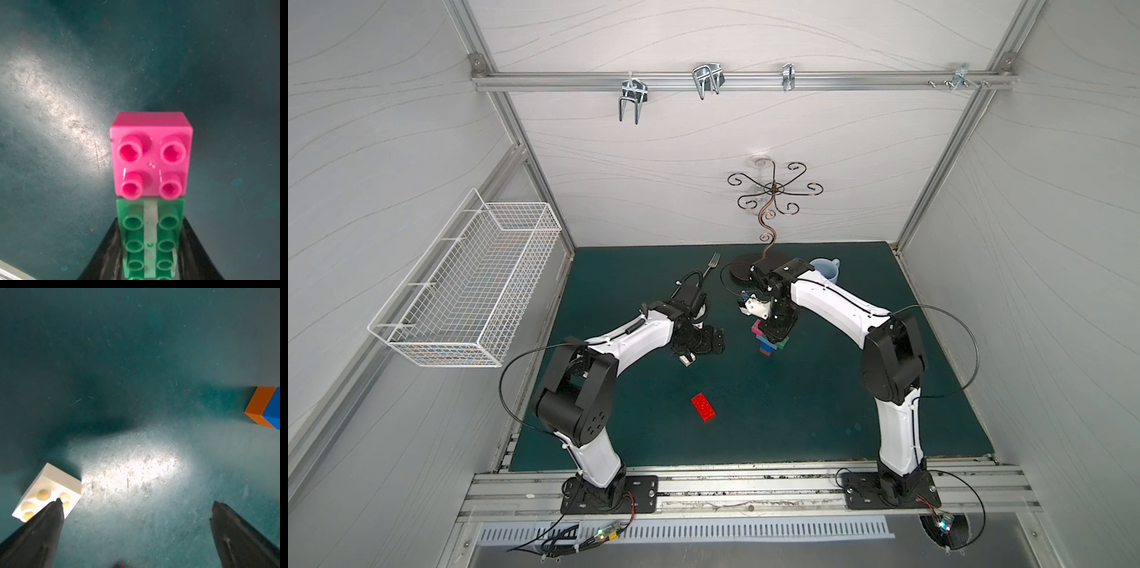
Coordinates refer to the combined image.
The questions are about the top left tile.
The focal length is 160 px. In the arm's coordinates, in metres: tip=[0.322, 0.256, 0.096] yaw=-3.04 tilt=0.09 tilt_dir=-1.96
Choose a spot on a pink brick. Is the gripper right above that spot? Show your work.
Pink brick: pixel (151, 155)
Going straight down, the gripper lands at: (146, 227)
Error right in the picture ≈ 0.001 m
Error up in the picture ≈ 0.050 m
Picture right, in the arm's axes = (cos(yaw), sin(yaw)) = (cos(-3.04), sin(-3.04)) = (-0.995, -0.101)
Picture up, in the arm's axes = (-sin(yaw), cos(yaw)) = (0.101, -0.995)
Move = error right × picture right + error up × picture up = 0.001 × (-0.995, -0.101) + 0.050 × (0.101, -0.995) = (0.004, -0.050) m
Goal = tip + move = (0.322, 0.256) + (0.004, -0.050) = (0.326, 0.206) m
Length of the move = √(0.004² + (-0.050)²) = 0.050 m
Lined up (within 0.02 m)? 0.050 ≥ 0.02, so no
